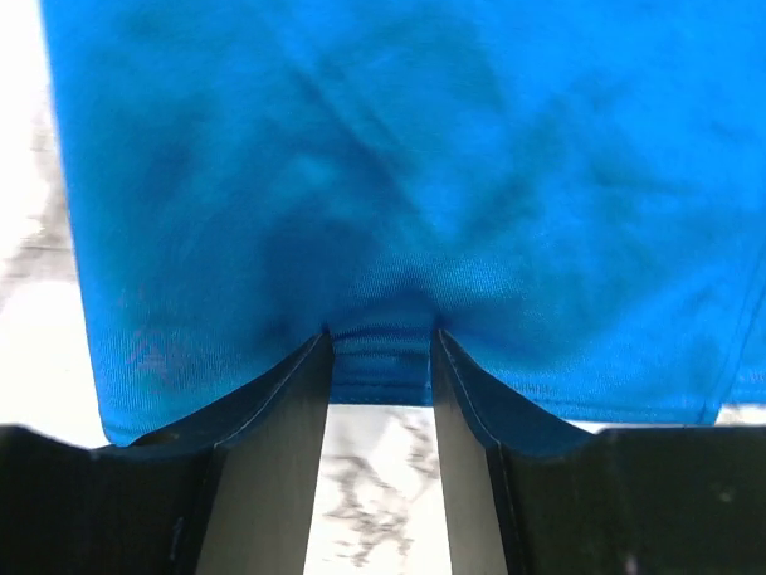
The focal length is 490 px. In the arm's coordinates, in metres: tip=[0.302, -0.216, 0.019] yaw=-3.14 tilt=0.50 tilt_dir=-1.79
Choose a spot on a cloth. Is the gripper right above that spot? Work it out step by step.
Cloth: pixel (536, 165)
Where the gripper would land: (373, 334)
Offset right in the picture ~ 0.047 m
Offset up in the picture ~ 0.051 m
Picture right, in the arm's axes = (cos(yaw), sin(yaw)) = (cos(-3.14), sin(-3.14)) = (-1.000, -0.002)
Picture up, in the arm's axes = (-sin(yaw), cos(yaw)) = (0.002, -1.000)
Move = offset right * picture right + offset up * picture up = 0.047 * (-1.000, -0.002) + 0.051 * (0.002, -1.000) = (-0.047, -0.051) m
Goal = tip + move = (0.302, -0.216) + (-0.047, -0.051) = (0.255, -0.267) m
Length of the move = sqrt((-0.047)**2 + (-0.051)**2) = 0.069 m
Lined up (within 0.02 m)? 0.069 >= 0.02, so no
